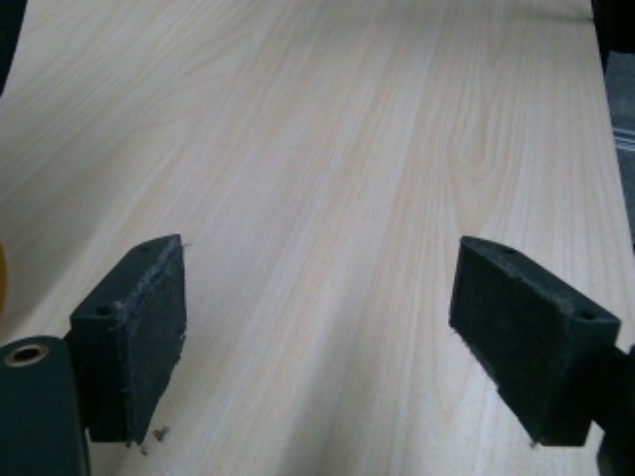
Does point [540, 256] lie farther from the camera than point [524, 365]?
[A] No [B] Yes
[B] Yes

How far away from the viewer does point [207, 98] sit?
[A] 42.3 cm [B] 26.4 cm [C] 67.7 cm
[B] 26.4 cm

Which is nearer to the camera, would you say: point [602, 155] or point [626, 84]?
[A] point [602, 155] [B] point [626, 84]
[A] point [602, 155]

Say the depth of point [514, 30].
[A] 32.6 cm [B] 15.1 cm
[A] 32.6 cm

